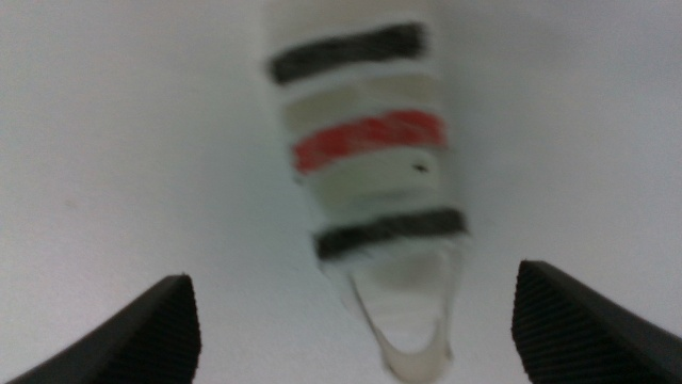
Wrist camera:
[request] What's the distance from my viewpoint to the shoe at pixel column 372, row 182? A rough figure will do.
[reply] 13 cm
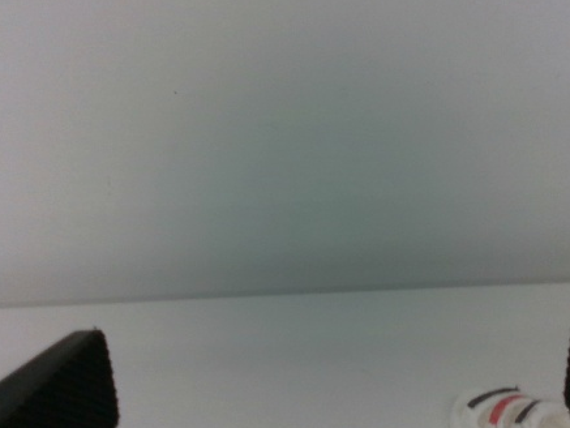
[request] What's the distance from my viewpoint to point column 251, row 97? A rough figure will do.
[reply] 61 cm
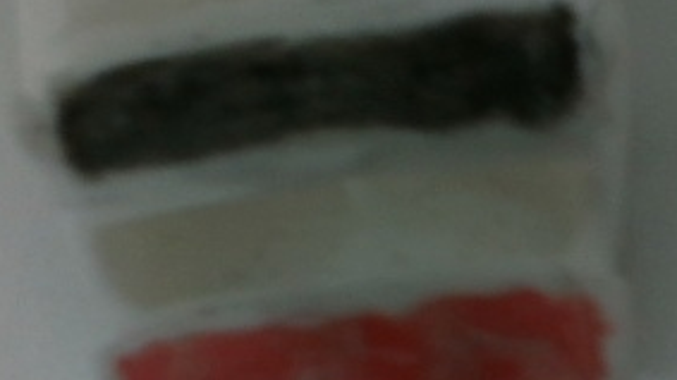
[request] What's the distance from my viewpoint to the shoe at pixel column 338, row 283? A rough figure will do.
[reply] 8 cm
